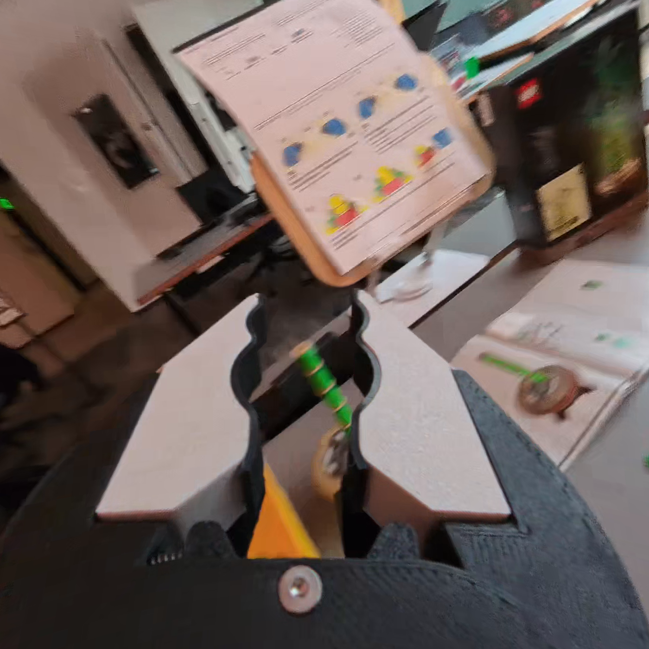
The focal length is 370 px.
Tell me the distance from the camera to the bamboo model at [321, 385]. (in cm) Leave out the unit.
35.2
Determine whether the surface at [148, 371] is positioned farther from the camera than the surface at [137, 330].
No
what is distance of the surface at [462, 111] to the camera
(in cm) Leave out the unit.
58.4
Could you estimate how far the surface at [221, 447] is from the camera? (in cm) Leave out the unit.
7.3
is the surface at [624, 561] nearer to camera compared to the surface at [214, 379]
No
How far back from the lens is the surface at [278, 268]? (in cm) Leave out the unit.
340.7
